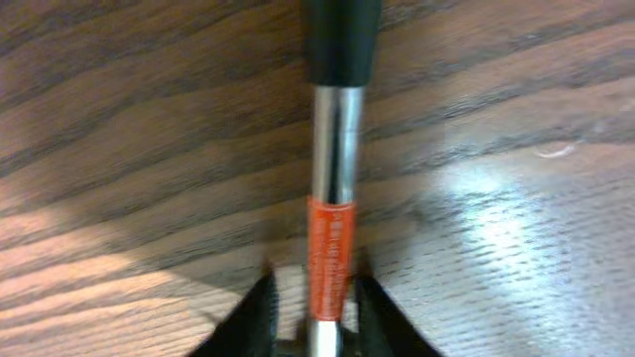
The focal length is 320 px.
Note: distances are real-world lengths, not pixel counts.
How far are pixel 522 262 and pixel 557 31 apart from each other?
61 millimetres

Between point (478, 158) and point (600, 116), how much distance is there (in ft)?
0.090

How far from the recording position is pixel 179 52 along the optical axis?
68 millimetres

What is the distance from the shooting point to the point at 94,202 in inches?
3.37

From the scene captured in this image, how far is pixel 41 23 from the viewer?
0.066 metres

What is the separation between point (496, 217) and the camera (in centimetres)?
8.4

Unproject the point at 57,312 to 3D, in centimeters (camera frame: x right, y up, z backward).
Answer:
(-8.7, -4.4, -10.5)

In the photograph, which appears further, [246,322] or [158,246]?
[158,246]

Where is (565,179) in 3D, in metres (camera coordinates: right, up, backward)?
(0.061, 0.000, -0.079)

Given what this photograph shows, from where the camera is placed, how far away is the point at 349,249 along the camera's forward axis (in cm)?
8.0

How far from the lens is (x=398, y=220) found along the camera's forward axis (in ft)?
0.282

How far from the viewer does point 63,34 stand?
0.066m

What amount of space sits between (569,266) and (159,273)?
0.393 feet

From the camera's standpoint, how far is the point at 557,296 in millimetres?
97

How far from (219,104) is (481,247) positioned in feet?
0.256

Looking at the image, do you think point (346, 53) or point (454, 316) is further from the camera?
point (454, 316)

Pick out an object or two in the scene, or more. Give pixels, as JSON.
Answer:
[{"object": "orange band", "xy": [329, 243]}]
